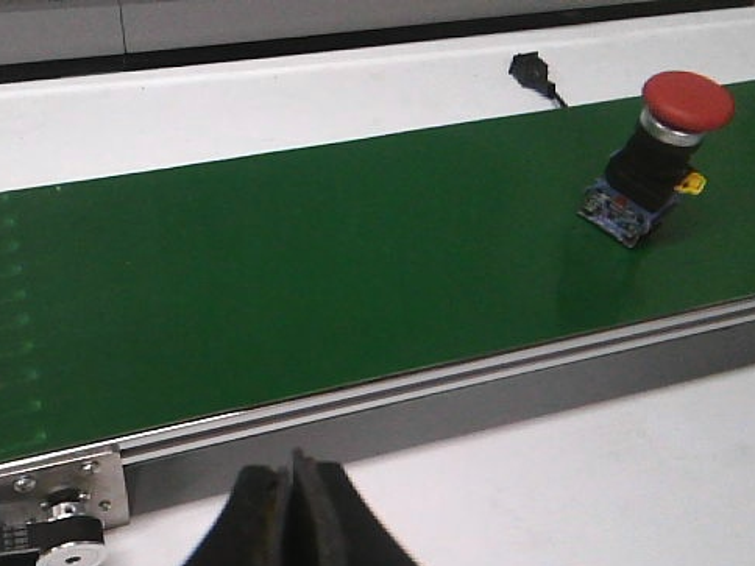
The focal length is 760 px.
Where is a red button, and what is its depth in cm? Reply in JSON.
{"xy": [688, 102], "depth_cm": 31.5}
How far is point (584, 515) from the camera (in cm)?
36.6
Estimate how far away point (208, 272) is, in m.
0.352
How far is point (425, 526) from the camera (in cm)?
35.6
